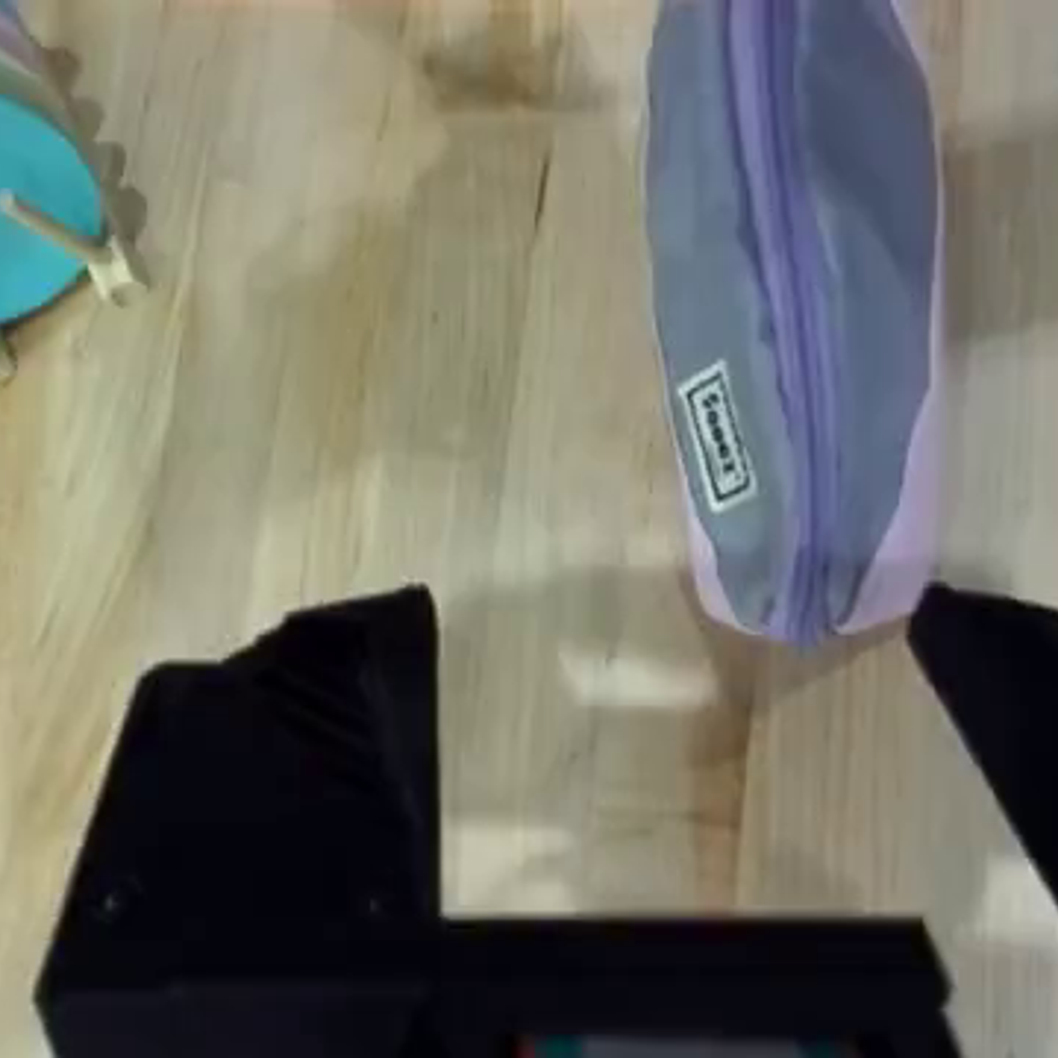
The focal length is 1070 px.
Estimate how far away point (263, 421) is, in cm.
40.5
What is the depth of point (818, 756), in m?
0.338
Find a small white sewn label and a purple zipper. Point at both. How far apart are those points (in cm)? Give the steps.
Small white sewn label: at (718, 442), depth ≈ 30.2 cm
Purple zipper: at (777, 207), depth ≈ 27.8 cm
Offset across the image ≈ 6.0 cm
Depth offset = 30.2 - 27.8 = 2.4 cm
Total distance = √(offset across the image² + depth offset²) = √(6.0² + 2.4²) = 6.5 cm
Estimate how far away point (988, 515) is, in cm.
33.3
